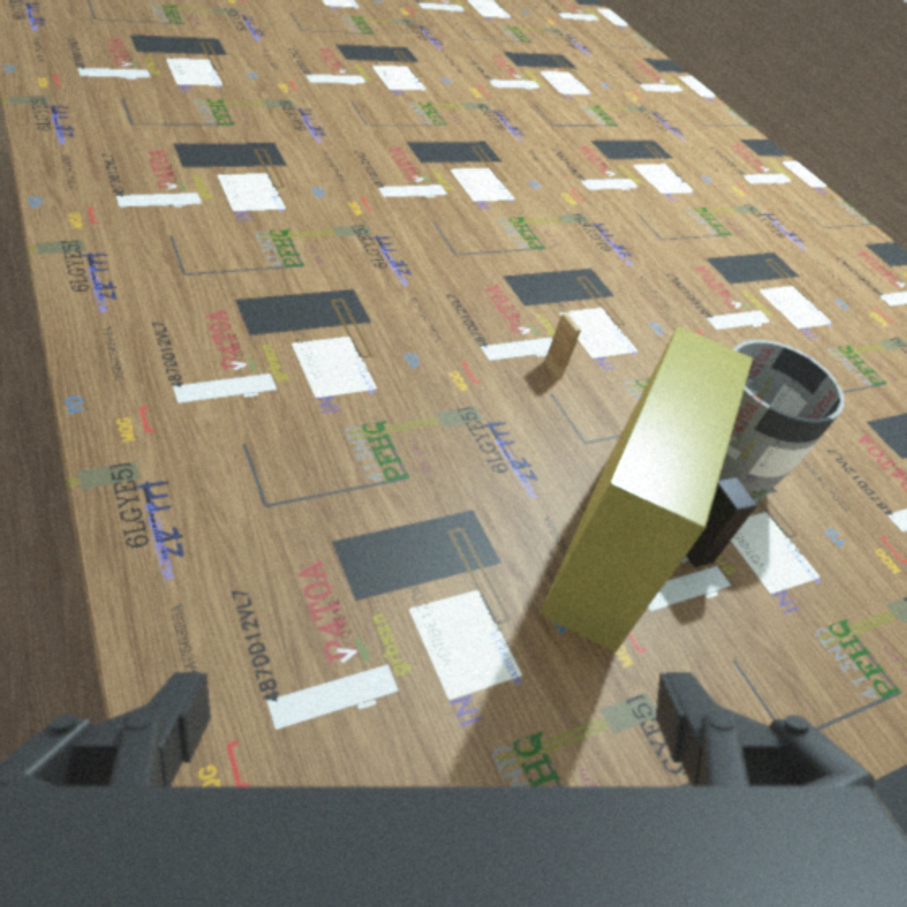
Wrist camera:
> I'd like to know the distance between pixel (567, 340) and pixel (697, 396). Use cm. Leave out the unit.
19.0
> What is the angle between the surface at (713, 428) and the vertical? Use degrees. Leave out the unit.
90
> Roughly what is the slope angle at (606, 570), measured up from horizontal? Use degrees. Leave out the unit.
90
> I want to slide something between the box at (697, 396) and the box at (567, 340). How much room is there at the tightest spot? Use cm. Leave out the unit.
9.2
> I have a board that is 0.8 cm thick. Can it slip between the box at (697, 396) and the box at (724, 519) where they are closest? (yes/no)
Yes
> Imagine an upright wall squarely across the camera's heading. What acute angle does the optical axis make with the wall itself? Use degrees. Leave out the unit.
44
